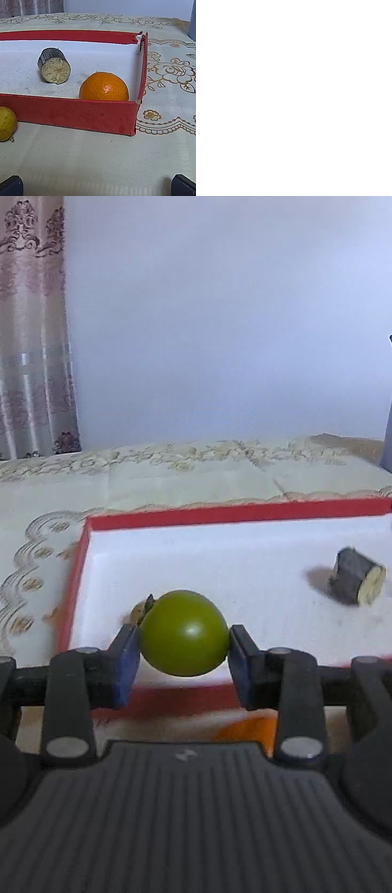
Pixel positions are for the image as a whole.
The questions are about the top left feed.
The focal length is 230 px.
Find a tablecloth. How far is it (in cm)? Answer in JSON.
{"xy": [191, 149], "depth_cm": 18.6}
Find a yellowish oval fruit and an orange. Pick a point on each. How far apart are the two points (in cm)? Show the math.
Yellowish oval fruit: pixel (1, 123), depth ≈ 18.1 cm
Orange: pixel (104, 88), depth ≈ 18.9 cm
Offset across the image ≈ 9.1 cm
Depth offset = 18.9 − 18.1 = 0.8 cm
Total distance = √(offset across the image² + depth offset²) = √(9.1² + 0.8²) = 9.1 cm
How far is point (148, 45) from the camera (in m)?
0.39
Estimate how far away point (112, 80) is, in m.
0.19
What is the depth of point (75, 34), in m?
0.34
